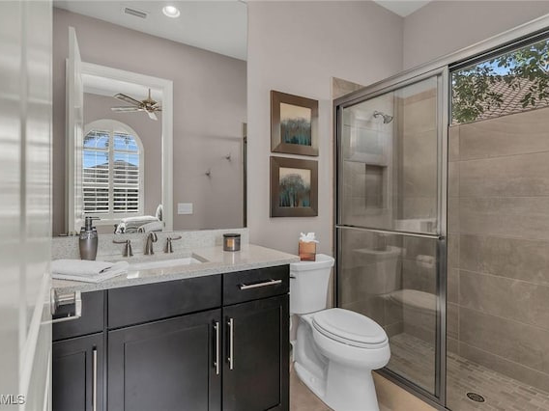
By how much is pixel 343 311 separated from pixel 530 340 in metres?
1.27

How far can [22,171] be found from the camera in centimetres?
30

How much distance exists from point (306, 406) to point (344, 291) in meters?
0.91

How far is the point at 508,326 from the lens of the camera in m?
2.13

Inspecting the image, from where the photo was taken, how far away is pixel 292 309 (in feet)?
6.26

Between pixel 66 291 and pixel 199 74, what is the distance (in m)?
1.41

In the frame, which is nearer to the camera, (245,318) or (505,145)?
(245,318)

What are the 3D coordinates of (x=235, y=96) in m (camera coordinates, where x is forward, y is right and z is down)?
(1.96, -0.26, -0.72)

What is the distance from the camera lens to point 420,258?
6.33 feet

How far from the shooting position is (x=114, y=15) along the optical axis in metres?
1.56

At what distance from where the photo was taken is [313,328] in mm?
1783

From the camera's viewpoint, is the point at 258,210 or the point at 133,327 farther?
the point at 258,210

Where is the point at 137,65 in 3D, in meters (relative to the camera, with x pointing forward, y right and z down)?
(1.62, -0.75, -0.77)

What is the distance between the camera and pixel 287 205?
2.18 m

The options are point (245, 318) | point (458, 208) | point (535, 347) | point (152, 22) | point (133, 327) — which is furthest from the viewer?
point (458, 208)

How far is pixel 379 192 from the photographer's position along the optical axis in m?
2.19

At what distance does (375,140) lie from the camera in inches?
87.3

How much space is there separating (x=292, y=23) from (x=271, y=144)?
92cm

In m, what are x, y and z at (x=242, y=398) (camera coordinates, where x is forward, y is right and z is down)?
(1.38, -0.15, 0.89)

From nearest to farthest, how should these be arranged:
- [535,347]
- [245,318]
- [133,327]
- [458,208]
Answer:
[133,327] < [245,318] < [535,347] < [458,208]

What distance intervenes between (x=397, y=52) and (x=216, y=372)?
121 inches

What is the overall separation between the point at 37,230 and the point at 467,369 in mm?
2754

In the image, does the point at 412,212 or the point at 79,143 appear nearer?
the point at 79,143
